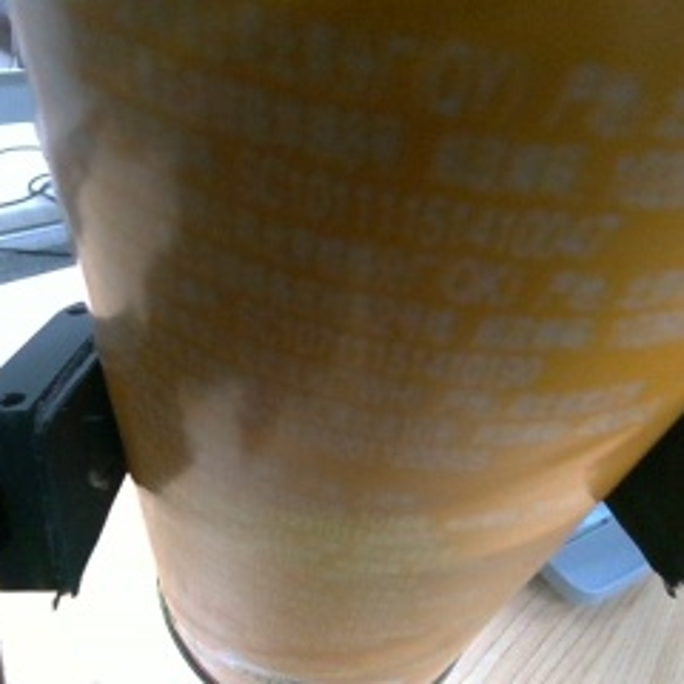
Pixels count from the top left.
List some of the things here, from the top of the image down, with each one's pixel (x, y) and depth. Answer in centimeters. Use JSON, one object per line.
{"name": "black cable", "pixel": [41, 186], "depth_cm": 200.2}
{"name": "gray plastic object", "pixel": [599, 560], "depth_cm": 30.3}

